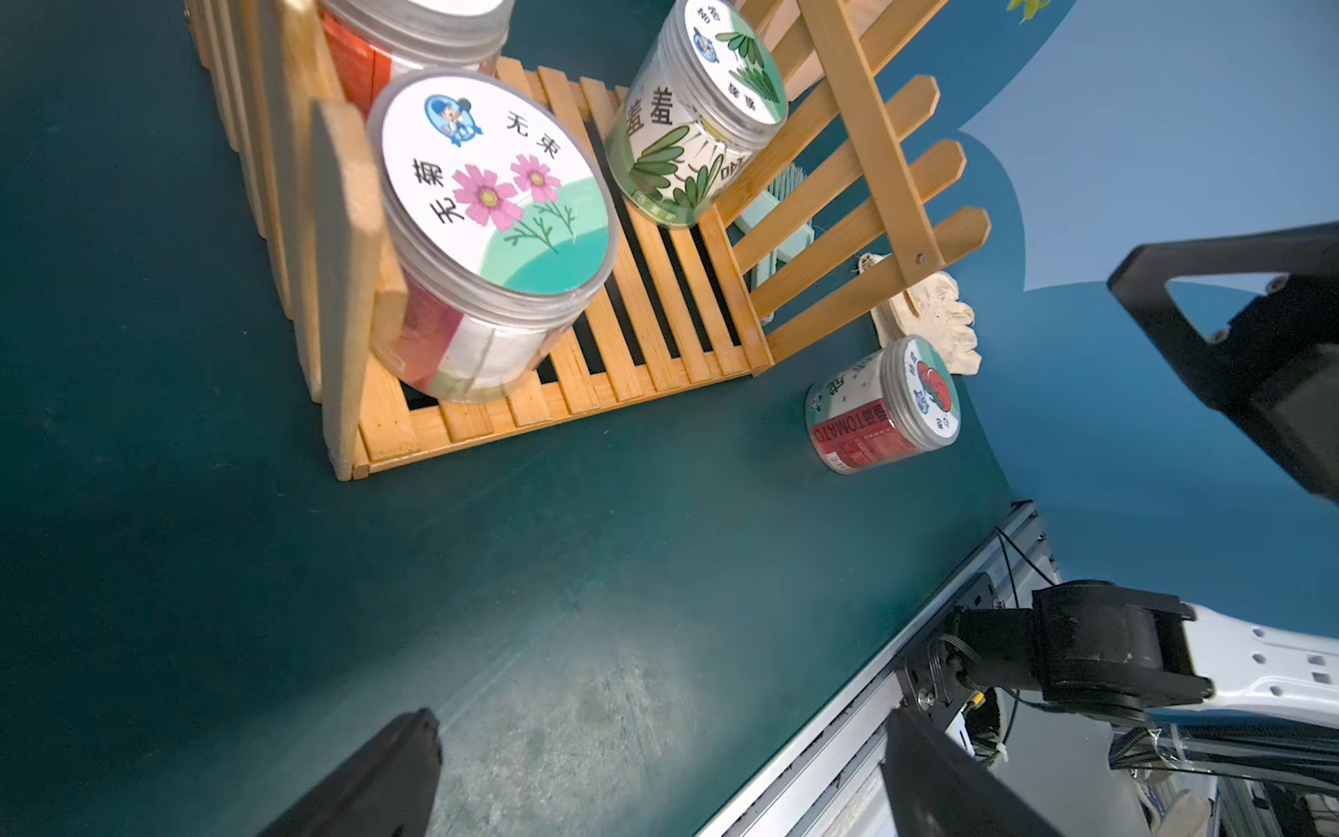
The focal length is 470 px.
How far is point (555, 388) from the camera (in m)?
0.25
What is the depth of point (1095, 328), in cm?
53.7
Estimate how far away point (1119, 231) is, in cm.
50.2
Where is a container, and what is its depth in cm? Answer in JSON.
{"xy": [704, 106], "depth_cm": 24.8}
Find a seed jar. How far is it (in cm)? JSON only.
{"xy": [886, 413], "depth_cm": 34.1}
